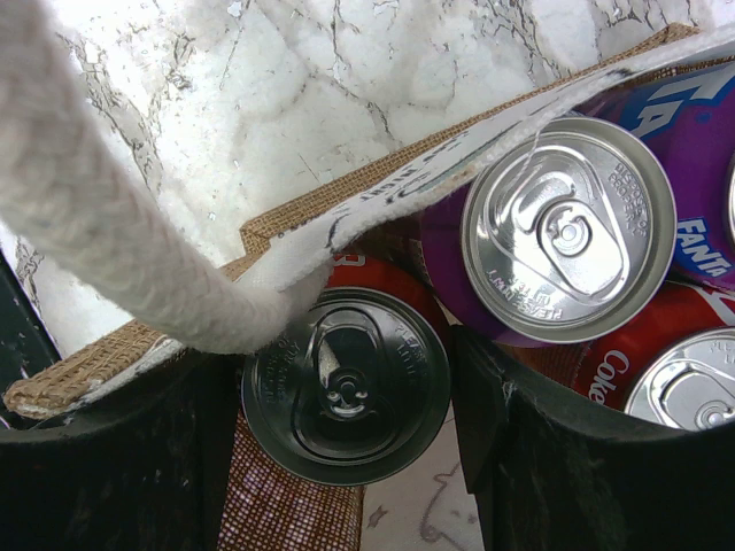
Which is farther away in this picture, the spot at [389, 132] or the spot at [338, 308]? The spot at [389, 132], by depth.
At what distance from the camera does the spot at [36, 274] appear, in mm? Estimated at 224 millimetres.
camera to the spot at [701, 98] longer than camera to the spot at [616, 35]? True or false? false
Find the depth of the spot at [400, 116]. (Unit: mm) Close to 212 millimetres.
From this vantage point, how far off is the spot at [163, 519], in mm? 63 millimetres from the camera.
